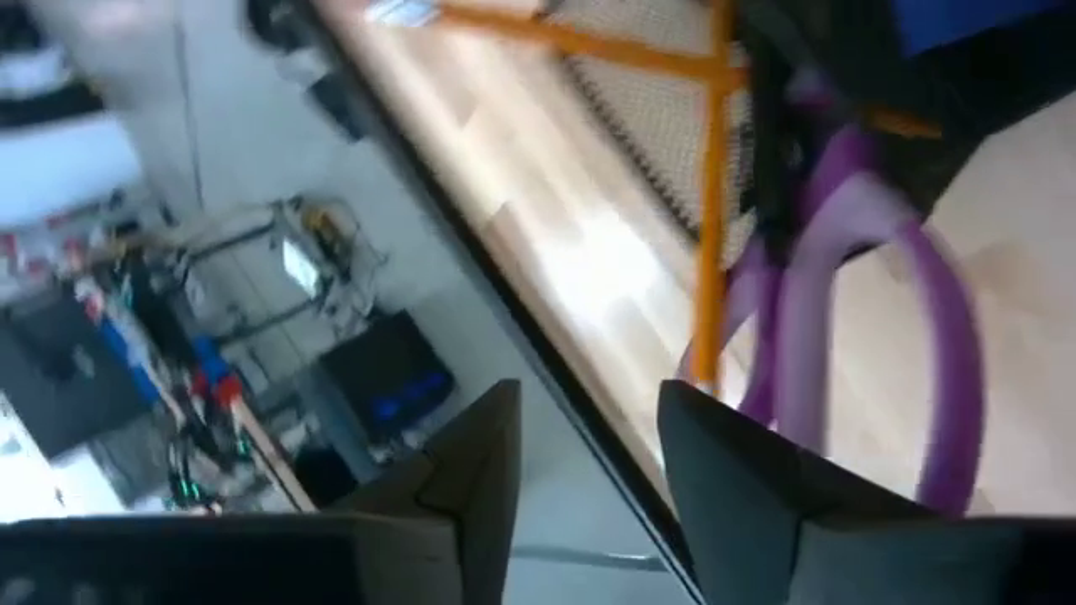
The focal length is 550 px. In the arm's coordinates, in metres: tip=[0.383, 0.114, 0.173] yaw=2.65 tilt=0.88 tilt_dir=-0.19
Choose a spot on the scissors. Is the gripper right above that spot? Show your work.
Scissors: pixel (849, 286)
Spot straight below the gripper: (717, 322)
Gap right in the picture ≈ -0.009 m (measured in the arm's xy plane; from this camera angle, the point appears right of the landing spot)
Gap up in the picture ≈ -0.043 m (measured in the arm's xy plane; from this camera angle, the point appears above the landing spot)
Picture right, in the arm's axes = (cos(yaw), sin(yaw)) = (cos(2.65), sin(2.65)) = (-0.882, 0.472)
Picture up, in the arm's axes = (-sin(yaw), cos(yaw)) = (-0.472, -0.882)
Move = gap right · picture right + gap up · picture up = -0.009 · (-0.882, 0.472) + (-0.043) · (-0.472, -0.882) = (0.028, 0.034) m
Goal = tip + move = (0.383, 0.114) + (0.028, 0.034) = (0.411, 0.148) m
Distance to move = √(0.028² + 0.034²) = 0.044 m
Lined up (within 0.02 m)? 0.044 ≥ 0.02, so no
